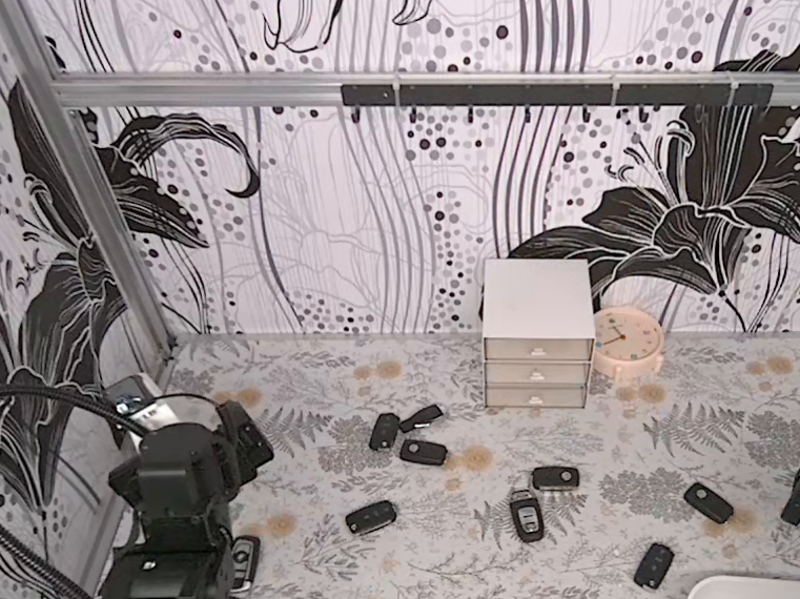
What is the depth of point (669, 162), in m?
1.04
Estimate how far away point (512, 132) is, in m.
1.01
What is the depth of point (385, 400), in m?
1.16
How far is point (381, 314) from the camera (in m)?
1.24
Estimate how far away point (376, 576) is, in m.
0.97
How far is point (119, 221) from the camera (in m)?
1.08
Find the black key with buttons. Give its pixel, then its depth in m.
(382, 513), 1.019 m
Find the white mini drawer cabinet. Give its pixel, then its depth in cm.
(538, 312), 106.9 cm
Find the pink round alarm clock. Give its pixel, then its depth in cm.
(626, 338), 119.8 cm
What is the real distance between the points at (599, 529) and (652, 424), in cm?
19.9
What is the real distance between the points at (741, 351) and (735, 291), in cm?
9.5
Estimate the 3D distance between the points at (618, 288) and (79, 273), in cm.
77.8
